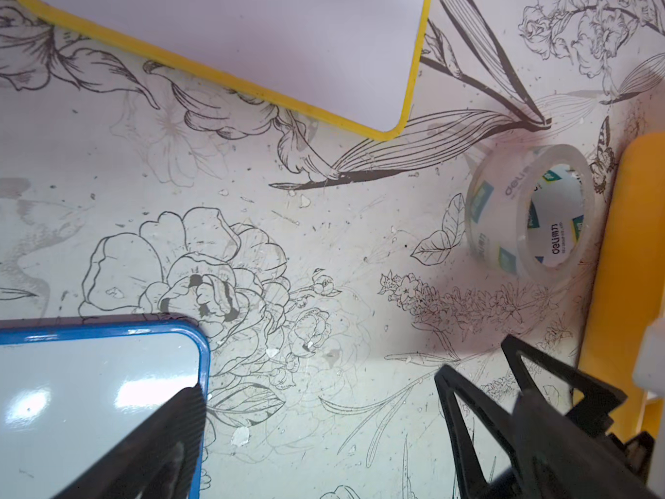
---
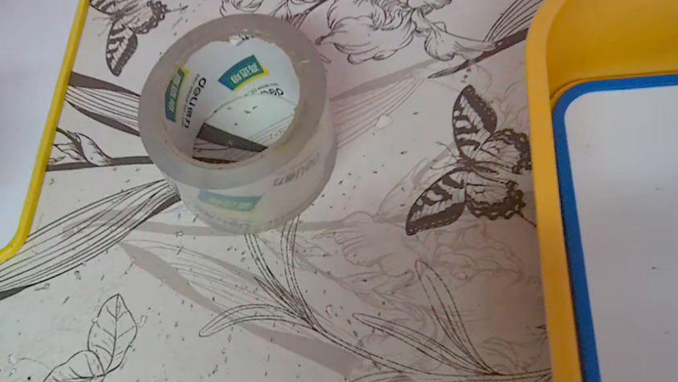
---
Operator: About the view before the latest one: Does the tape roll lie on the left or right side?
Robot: right
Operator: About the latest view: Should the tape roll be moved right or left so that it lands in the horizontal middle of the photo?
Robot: right
